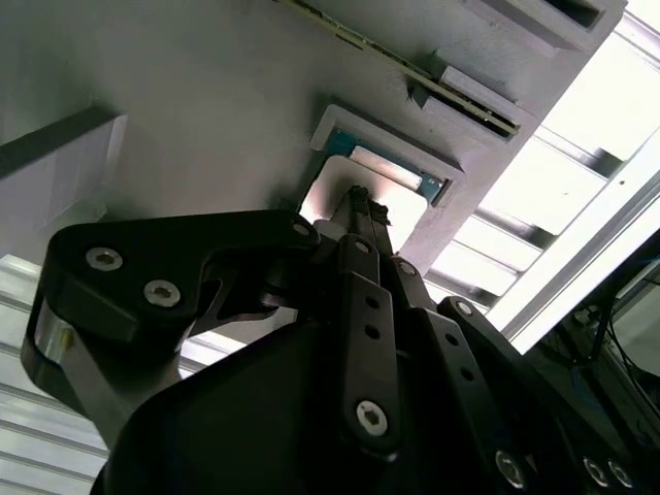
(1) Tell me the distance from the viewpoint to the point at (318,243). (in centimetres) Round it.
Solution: 11
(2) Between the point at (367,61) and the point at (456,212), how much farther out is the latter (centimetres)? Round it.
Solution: 3
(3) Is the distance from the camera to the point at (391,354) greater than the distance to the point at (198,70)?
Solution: no
